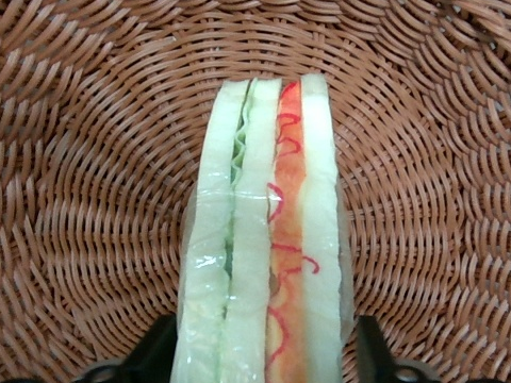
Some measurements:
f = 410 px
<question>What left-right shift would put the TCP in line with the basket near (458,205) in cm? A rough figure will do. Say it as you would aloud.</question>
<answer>right by nine centimetres</answer>
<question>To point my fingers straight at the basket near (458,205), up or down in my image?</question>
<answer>up</answer>
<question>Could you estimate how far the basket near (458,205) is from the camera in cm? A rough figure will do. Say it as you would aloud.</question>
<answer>twenty-one centimetres</answer>
